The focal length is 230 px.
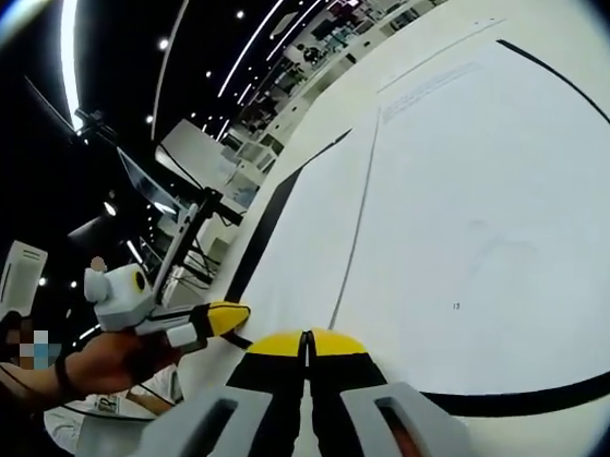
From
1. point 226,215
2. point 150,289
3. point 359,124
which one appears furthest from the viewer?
point 226,215

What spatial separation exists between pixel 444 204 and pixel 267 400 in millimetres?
120

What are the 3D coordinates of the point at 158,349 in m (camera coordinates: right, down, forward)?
(-0.157, 0.129, 0.186)

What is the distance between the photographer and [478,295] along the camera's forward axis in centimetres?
6.9

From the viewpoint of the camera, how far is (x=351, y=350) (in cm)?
8.6

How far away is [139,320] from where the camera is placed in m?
0.186

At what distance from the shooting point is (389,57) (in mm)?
427

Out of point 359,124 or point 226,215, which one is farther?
point 226,215

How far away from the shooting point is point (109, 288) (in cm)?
17.4

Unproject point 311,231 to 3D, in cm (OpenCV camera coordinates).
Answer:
(0.7, 0.3, 22.9)

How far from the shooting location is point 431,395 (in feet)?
0.209

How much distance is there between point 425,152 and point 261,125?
206.65 inches

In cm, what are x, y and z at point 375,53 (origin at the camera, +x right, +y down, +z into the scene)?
(23.8, -58.4, 58.1)

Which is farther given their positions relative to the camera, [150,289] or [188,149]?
[188,149]

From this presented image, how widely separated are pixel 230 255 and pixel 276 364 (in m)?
0.465

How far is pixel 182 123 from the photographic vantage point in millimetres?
4186

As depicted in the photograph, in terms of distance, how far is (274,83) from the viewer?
4720mm

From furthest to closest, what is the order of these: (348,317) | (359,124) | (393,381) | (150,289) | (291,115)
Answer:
(291,115)
(359,124)
(150,289)
(348,317)
(393,381)

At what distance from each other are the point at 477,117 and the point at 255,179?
362.6 cm

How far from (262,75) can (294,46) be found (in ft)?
3.631

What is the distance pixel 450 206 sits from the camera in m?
0.104

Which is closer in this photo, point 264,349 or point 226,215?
point 264,349

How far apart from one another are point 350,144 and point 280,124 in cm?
264.5
